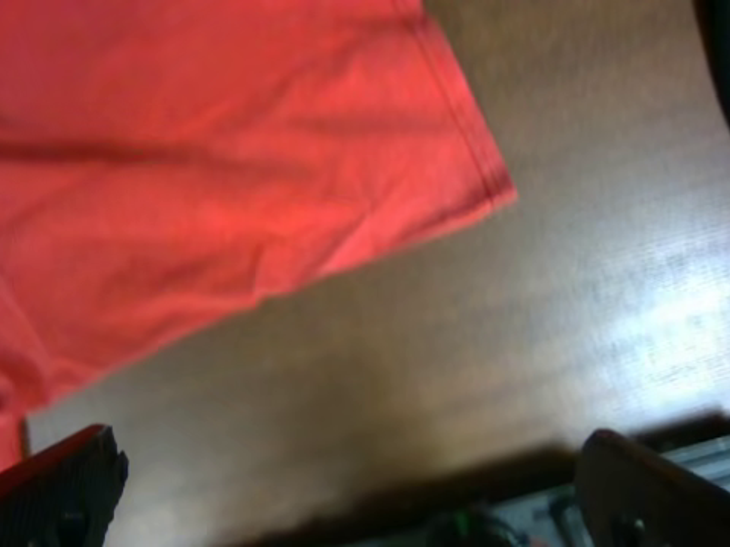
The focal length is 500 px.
[INFO] depth reading for the surface at (289, 442): 36.3 cm
[INFO] distance camera to the surface at (333, 116): 30.4 cm
[INFO] the surface at (306, 521) depth from viewpoint: 38.0 cm
[INFO] the surface at (25, 353) distance from viewpoint: 35.2 cm
[INFO] Euclidean distance the surface at (289, 442) to the surface at (333, 116): 23.3 cm
